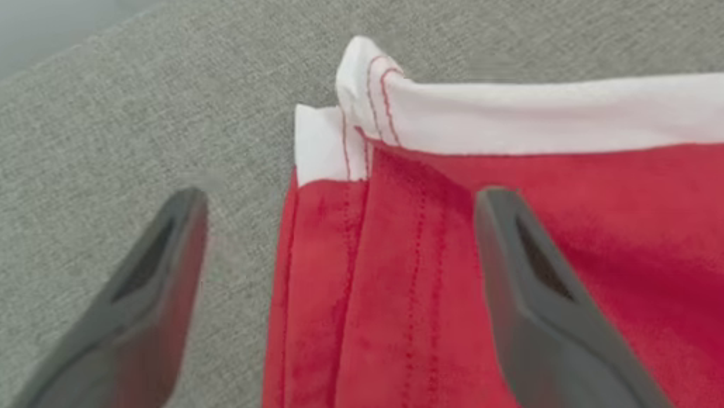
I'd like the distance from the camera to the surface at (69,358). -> Depth: 2.8 inches.
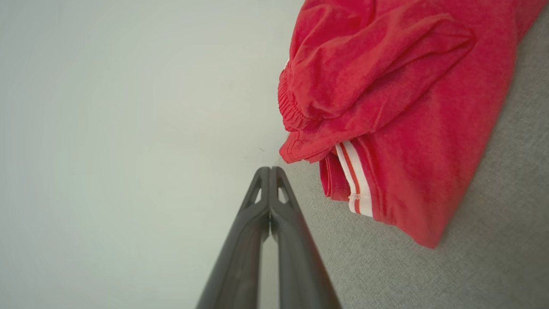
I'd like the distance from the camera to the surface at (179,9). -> Depth: 18.5 inches.
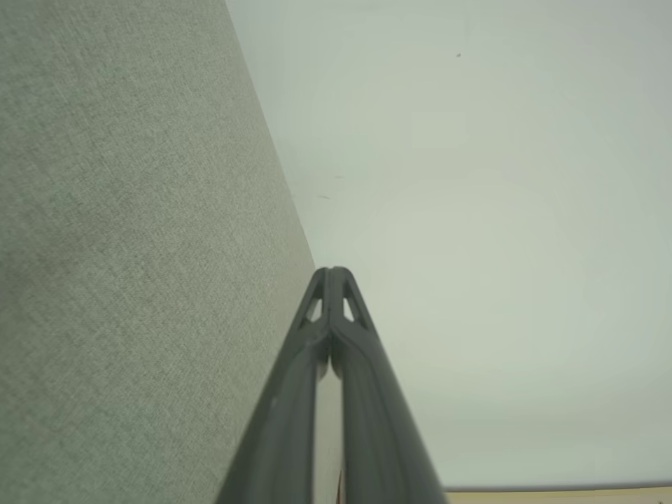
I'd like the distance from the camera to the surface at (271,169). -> Depth: 12.5 inches.
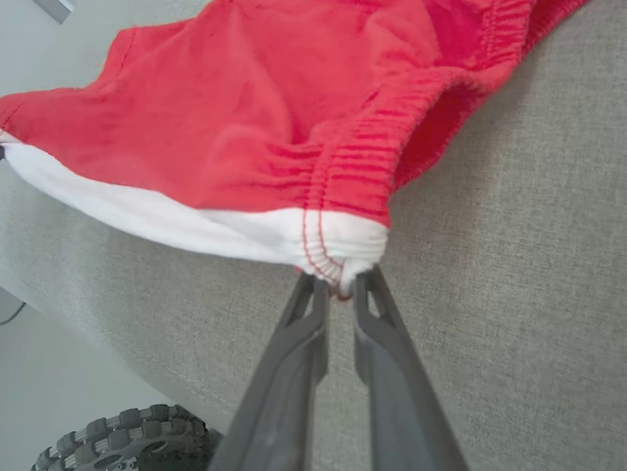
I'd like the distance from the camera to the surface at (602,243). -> Depth: 4.8 inches.
